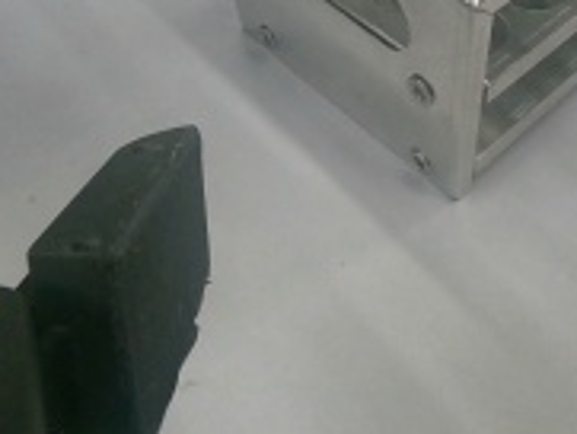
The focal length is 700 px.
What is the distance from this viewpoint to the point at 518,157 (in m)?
0.198

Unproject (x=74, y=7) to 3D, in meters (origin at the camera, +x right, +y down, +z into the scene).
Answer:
(-0.077, -0.077, 0.259)

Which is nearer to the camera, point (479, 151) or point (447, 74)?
point (447, 74)

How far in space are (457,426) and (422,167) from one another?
0.072 meters

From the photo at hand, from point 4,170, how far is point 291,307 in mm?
103

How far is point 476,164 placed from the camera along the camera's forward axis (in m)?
0.187

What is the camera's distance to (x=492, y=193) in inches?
7.61

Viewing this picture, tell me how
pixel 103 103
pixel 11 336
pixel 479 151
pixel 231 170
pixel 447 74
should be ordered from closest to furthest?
pixel 11 336
pixel 447 74
pixel 479 151
pixel 231 170
pixel 103 103

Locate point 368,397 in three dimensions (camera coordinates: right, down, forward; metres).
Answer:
(0.020, 0.043, 0.169)

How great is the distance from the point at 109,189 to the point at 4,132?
0.531ft

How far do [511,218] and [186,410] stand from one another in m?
0.099

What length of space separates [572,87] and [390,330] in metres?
0.099

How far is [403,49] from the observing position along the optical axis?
0.164 metres

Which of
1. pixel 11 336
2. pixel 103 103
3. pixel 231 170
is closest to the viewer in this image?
pixel 11 336

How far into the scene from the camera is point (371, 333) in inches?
6.97

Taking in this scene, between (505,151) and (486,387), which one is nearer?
(486,387)

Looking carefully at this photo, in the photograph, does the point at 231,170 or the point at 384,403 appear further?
the point at 231,170

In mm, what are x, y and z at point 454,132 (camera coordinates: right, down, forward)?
(42, -21, 170)

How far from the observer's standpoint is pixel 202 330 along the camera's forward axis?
0.184 meters

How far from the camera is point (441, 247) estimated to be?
0.612 ft

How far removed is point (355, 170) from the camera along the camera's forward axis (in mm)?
204

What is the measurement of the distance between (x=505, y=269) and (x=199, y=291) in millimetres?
106

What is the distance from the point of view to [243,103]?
0.223 m
